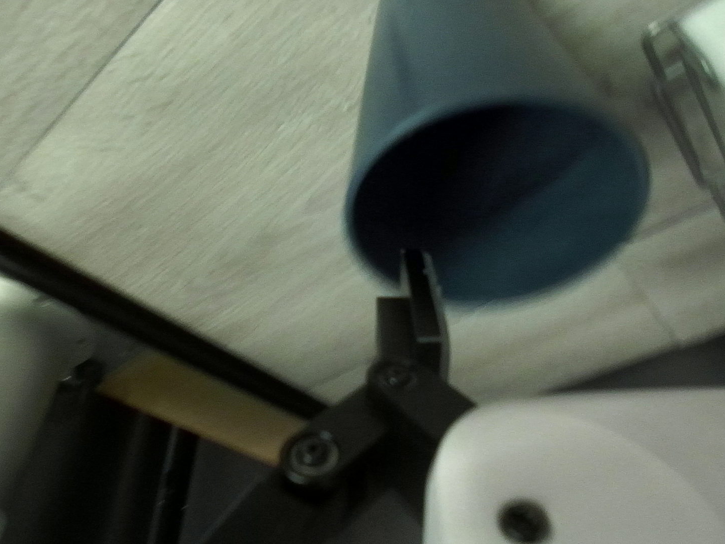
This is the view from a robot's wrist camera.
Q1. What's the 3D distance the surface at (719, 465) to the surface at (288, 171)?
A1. 28.9 cm.

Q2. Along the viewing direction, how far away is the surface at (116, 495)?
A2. 69.5 cm.

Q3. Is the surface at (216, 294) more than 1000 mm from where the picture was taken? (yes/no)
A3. No.

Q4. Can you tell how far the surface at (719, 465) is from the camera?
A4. 7.2 cm.

